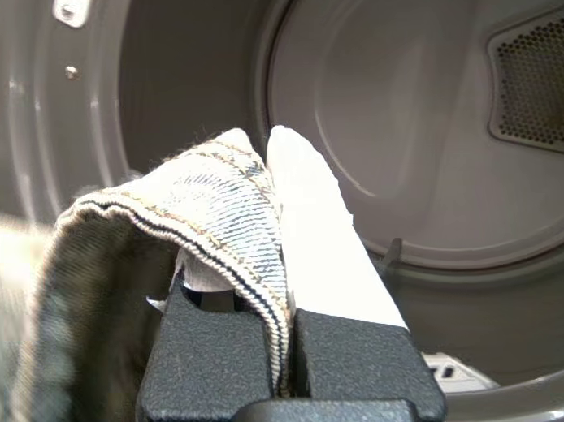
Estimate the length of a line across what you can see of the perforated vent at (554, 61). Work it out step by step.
Actual span ≈ 21.4 cm
Opposite edges: (554, 9), (556, 151)
Span in pixels = √((556 - 554)² + (151 - 9)²) = 142 px
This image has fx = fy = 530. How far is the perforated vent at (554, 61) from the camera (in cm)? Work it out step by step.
Distance = focal length × actual span / span in pixels = 530 × 21.4 / 142 = 79.9 cm
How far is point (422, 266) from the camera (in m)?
0.906
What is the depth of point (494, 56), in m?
0.822
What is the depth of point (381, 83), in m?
0.924
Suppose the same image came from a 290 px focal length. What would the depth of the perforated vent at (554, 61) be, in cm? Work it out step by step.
Distance = focal length × actual span / span in pixels = 290 × 21.4 / 142 = 43.7 cm
